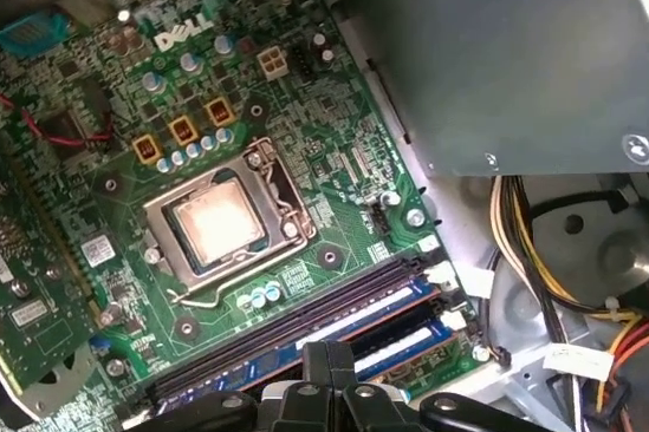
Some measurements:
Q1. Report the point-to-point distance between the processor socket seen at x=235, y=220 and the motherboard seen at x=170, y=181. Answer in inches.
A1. 1.4

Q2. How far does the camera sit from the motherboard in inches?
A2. 8.4

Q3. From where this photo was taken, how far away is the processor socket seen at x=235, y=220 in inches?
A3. 8.3

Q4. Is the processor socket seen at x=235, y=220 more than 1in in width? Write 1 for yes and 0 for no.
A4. 1

